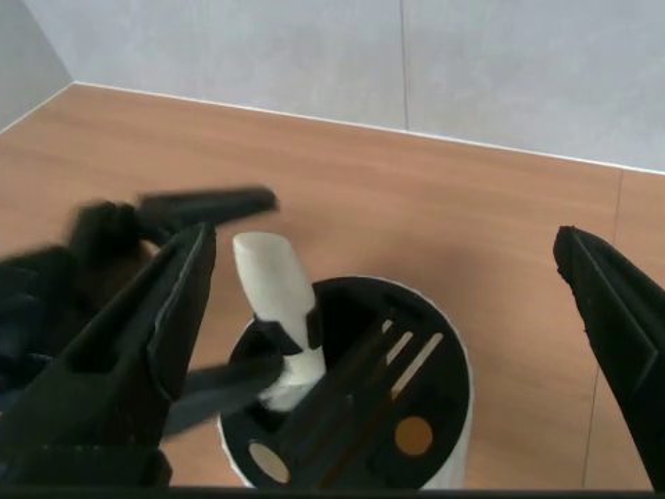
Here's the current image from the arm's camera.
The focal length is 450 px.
29 cm — is the spot at (474, 257) closer than that to the camera? (yes/no) Answer: No
The spot at (309, 125) or the spot at (60, 67), which one's closer? Answer: The spot at (309, 125)
If you measured from the camera, would the spot at (522, 466) or the spot at (482, 45) be closer? Answer: The spot at (522, 466)
Need depth of the spot at (524, 74) from the camera. (in cm) Answer: Roughly 54.1 cm
What's the camera depth reading for the spot at (639, 236) in cm? Answer: Roughly 50.0 cm
How far is it from the spot at (522, 466) over to the spot at (309, 125) in cm? Answer: Roughly 59.1 cm
